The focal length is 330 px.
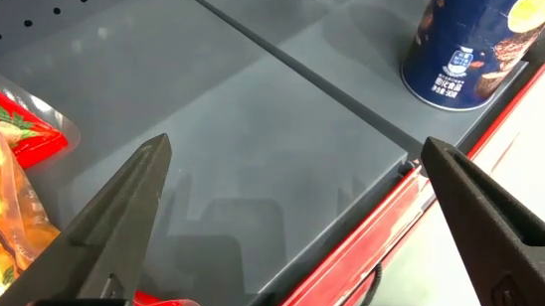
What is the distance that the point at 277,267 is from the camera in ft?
0.563

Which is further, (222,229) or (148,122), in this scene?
(148,122)

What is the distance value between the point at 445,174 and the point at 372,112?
128 millimetres

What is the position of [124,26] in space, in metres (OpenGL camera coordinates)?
(-0.130, 0.112, -0.292)

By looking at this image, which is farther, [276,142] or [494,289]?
[276,142]

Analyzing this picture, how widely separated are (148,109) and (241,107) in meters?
0.067

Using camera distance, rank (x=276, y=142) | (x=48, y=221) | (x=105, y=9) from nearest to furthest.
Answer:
(x=48, y=221)
(x=276, y=142)
(x=105, y=9)

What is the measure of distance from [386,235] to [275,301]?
0.276ft

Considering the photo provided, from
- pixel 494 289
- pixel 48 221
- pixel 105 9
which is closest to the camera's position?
pixel 494 289

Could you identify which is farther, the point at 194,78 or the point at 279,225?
the point at 194,78

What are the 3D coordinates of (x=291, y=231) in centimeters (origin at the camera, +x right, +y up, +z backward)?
(1.1, -4.4, -18.4)

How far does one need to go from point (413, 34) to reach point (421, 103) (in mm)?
79

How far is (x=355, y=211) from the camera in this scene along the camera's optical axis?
194mm

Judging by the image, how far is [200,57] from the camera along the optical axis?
268 mm

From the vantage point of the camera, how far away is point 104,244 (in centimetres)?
7.7

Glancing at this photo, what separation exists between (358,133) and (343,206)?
5.7cm

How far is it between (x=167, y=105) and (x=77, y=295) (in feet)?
0.622

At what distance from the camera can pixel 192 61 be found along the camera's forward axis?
0.874 feet

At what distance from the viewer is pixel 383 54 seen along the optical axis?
266 mm

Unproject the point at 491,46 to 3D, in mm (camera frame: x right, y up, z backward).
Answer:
(129, 63, -193)

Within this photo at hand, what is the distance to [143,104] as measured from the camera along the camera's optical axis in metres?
0.241

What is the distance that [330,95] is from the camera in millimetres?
245

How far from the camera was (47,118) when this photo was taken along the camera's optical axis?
0.221 meters
